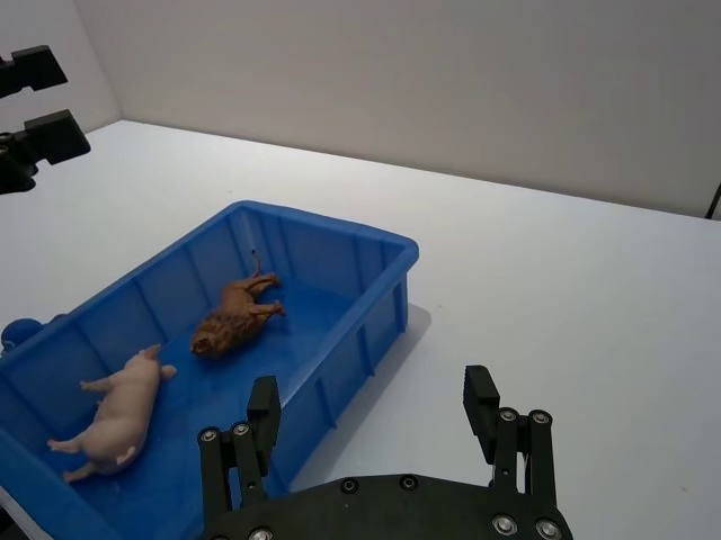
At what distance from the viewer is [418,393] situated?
0.295 m

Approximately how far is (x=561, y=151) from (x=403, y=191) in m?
0.171

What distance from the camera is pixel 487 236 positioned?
1.396ft

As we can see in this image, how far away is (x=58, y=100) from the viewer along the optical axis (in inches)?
30.31

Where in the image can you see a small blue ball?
(17, 333)

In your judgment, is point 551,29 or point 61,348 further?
point 551,29

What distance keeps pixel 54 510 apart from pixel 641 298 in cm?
38.7

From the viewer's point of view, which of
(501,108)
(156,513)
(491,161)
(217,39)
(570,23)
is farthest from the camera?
(217,39)

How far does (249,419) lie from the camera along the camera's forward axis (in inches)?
6.20

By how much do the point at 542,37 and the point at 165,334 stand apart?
0.422 metres

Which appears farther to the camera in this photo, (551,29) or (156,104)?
(156,104)

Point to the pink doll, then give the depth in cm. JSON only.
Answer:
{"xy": [118, 407], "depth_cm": 27.0}

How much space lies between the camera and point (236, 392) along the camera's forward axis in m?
0.310

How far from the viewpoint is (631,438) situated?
25.4 centimetres

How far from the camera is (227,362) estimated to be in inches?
13.06

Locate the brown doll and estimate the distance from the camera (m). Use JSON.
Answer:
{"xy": [234, 317], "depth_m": 0.329}

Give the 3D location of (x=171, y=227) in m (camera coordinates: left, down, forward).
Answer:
(0.214, -0.049, 0.507)

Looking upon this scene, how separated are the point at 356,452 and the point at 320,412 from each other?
0.111ft

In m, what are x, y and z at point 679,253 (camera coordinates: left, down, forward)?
(-0.275, -0.014, 0.375)

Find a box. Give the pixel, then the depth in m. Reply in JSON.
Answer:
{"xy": [338, 232], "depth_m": 0.335}

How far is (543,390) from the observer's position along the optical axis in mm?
286
